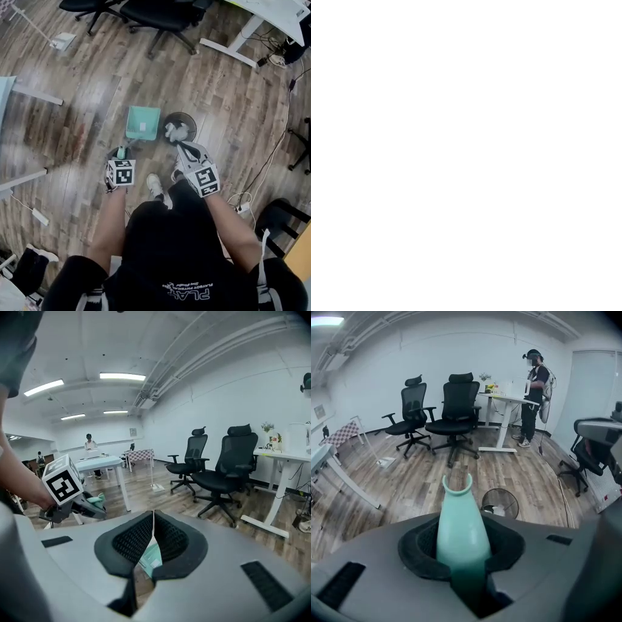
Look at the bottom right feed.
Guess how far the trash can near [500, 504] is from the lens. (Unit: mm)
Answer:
Its depth is about 727 millimetres.
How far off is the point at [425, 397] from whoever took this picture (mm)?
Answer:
I'd estimate 1715 millimetres.
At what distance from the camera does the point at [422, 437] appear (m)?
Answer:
1.451 metres or so.
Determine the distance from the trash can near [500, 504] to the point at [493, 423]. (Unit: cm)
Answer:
approx 200.3 centimetres
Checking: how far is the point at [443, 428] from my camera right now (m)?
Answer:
Looks like 0.864 metres.
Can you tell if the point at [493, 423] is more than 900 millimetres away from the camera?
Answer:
yes
